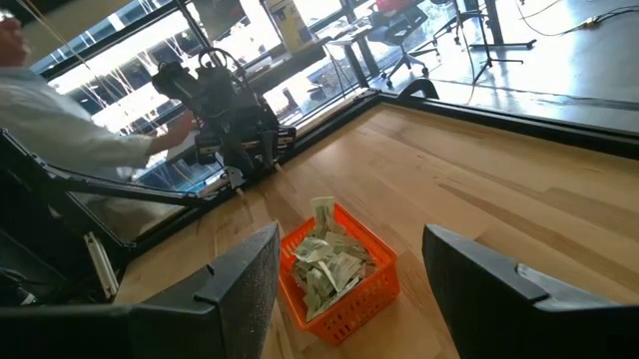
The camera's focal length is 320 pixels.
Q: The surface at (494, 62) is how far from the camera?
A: Roughly 9.9 ft.
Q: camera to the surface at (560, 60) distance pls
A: Looks like 8.2 ft.
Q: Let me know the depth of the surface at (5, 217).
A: I'd estimate 2.2 ft.
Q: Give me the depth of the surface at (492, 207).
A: 1.2 ft or so.
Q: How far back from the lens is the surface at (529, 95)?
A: 7.6 ft or so.
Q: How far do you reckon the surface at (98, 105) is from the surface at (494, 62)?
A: Close to 11.9 ft.
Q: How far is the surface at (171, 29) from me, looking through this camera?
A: Roughly 9.4 ft.
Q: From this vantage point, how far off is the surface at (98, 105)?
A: That's 9.4 ft.
